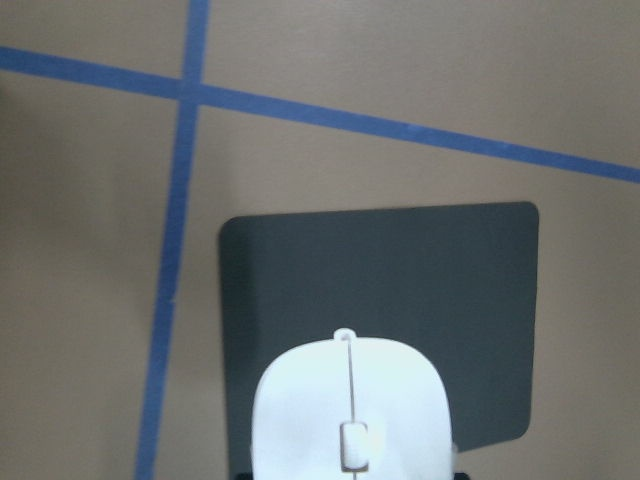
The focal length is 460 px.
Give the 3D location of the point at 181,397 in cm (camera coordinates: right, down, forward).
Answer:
(-7.3, 8.2, 24.5)

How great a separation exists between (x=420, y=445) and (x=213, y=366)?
0.141 m

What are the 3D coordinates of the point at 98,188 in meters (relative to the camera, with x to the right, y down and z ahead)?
(-0.105, -0.025, 0.221)

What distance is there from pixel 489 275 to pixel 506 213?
41 mm

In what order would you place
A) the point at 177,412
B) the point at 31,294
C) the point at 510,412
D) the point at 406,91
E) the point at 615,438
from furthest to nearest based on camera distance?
the point at 615,438
the point at 510,412
the point at 406,91
the point at 177,412
the point at 31,294

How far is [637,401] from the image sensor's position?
1.184 ft

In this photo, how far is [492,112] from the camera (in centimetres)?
28.7

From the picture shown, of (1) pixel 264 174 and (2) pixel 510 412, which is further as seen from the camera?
(2) pixel 510 412

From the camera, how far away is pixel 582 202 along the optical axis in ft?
1.047

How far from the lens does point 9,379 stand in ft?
0.715

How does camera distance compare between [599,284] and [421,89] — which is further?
[599,284]

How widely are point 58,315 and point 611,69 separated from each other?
14.52 inches

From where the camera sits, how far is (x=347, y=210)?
10.38 inches

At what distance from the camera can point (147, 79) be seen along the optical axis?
0.222 meters

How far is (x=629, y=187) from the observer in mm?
332

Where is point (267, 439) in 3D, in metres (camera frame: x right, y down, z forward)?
(-0.015, 0.058, 0.137)

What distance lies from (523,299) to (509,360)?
43 millimetres

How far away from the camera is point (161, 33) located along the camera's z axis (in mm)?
222

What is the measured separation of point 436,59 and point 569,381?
0.244 meters

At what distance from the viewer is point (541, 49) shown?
0.962 feet

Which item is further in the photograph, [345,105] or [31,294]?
[345,105]

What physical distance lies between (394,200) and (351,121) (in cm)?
5.2

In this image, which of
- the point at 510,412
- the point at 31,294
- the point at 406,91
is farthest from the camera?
the point at 510,412
